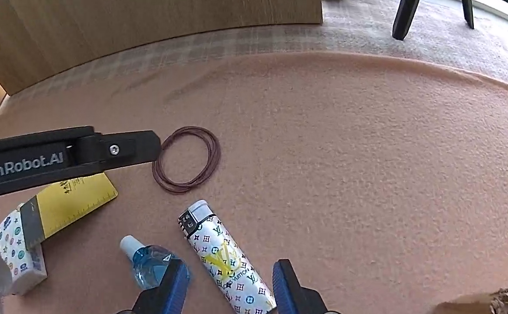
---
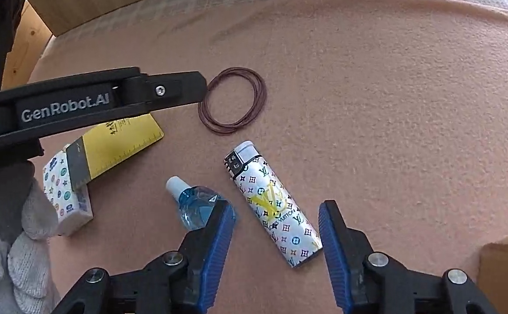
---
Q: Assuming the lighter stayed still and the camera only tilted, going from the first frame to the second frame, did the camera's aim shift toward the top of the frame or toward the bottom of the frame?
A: Toward the bottom of the frame.
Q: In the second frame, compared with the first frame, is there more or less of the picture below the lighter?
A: More.
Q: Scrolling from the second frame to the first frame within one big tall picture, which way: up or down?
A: Up.
